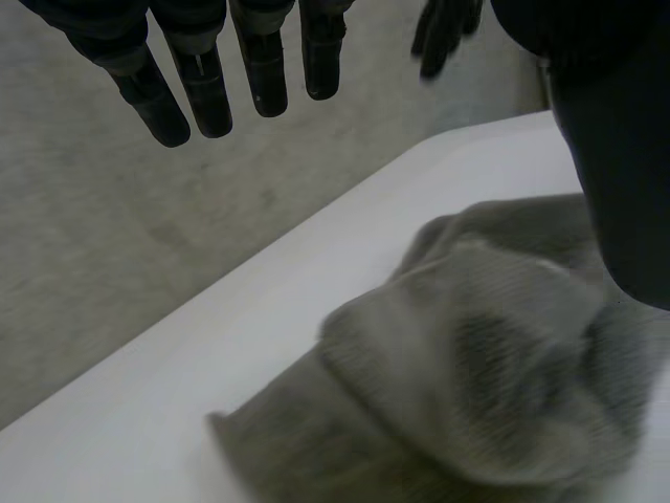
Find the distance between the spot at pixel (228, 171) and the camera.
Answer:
Approximately 67 cm.
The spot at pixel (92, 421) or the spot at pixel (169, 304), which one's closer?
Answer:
The spot at pixel (92, 421).
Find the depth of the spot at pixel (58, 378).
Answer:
Approximately 54 cm.
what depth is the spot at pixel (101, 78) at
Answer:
Approximately 55 cm.
